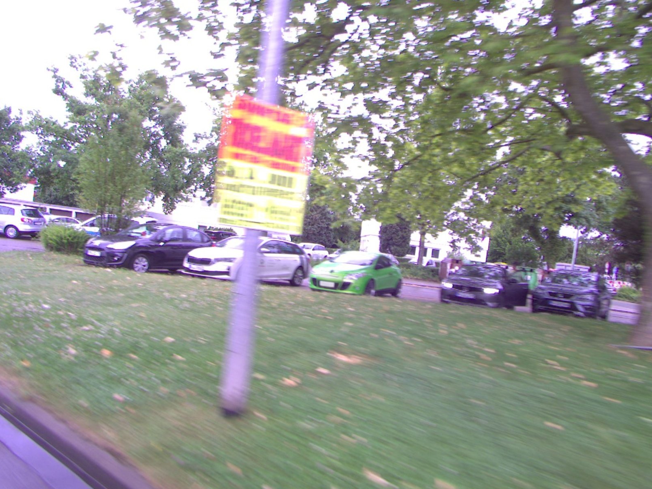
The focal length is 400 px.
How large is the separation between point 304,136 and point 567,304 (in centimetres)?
1078

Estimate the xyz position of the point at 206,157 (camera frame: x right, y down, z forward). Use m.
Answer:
(-6.56, -4.63, 22.82)

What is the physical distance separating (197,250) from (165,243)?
1139mm

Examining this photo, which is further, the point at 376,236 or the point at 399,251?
the point at 376,236

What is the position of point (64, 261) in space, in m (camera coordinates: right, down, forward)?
(-7.18, 0.46, 11.61)

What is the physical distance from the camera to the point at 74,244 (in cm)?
1350

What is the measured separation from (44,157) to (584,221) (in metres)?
32.0

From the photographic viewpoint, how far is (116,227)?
1419 centimetres

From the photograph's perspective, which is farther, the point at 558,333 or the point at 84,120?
the point at 84,120

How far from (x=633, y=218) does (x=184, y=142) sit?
2600cm

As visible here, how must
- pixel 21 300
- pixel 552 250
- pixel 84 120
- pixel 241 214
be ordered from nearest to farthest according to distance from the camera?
pixel 241 214
pixel 21 300
pixel 84 120
pixel 552 250

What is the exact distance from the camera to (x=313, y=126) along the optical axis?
2891 millimetres

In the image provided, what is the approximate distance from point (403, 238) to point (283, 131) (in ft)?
135

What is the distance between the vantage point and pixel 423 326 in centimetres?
572

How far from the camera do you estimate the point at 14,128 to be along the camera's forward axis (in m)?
28.2

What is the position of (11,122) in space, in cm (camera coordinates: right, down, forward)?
(-2193, -816, 2989)

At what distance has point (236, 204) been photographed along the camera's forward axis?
110 inches

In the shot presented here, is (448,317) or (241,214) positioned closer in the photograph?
(241,214)

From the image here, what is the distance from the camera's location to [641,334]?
5.72m

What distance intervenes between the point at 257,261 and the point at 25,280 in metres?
6.66

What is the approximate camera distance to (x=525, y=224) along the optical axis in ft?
91.6

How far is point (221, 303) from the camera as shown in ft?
21.4

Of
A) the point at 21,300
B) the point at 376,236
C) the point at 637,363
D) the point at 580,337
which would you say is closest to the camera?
the point at 637,363
